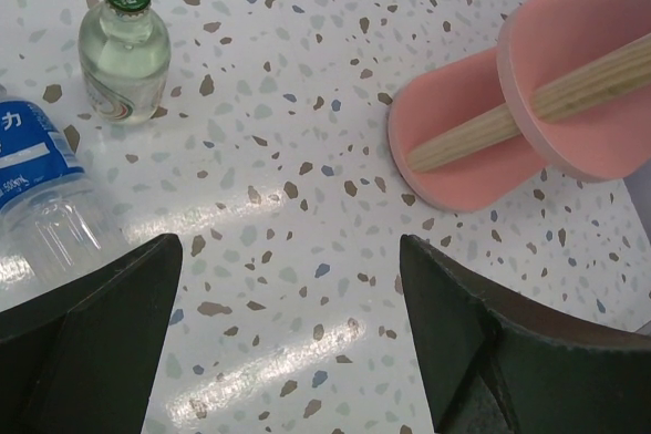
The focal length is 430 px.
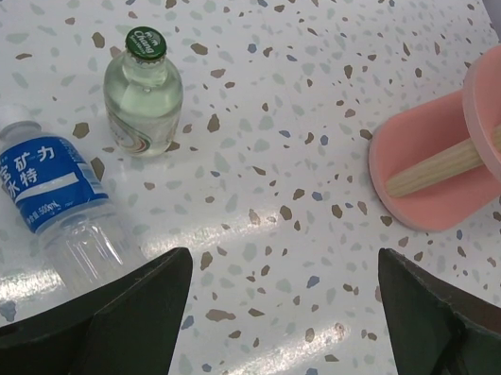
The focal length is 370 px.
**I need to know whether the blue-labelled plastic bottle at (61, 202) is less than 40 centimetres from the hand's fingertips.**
Yep.

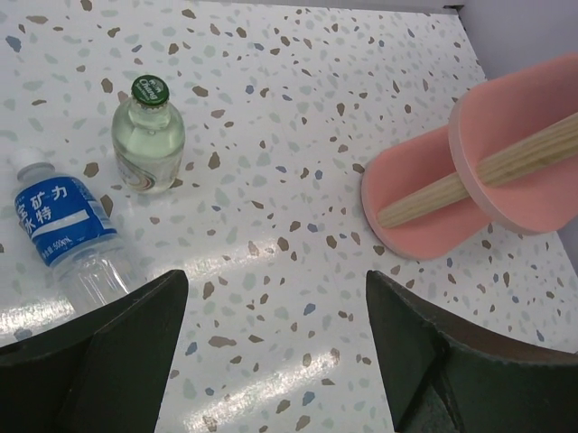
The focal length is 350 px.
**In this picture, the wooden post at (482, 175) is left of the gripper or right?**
right

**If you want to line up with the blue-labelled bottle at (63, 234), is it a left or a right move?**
left

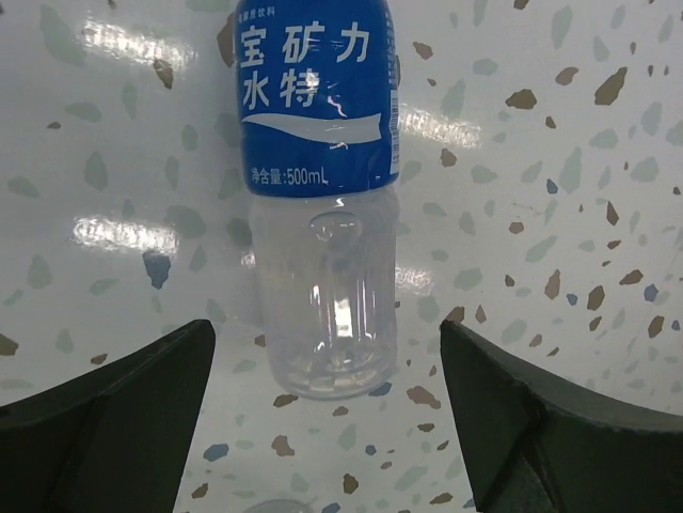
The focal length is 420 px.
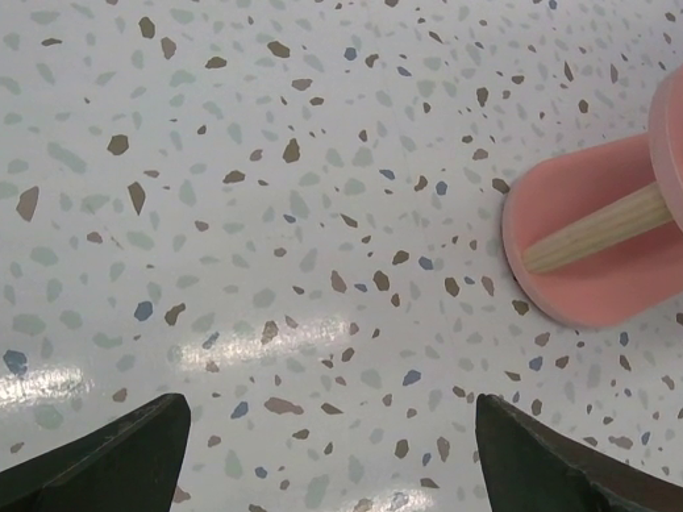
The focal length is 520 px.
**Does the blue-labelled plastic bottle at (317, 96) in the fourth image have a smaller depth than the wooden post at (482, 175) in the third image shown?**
Yep.

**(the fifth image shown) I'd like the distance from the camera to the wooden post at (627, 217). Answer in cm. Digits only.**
37.5

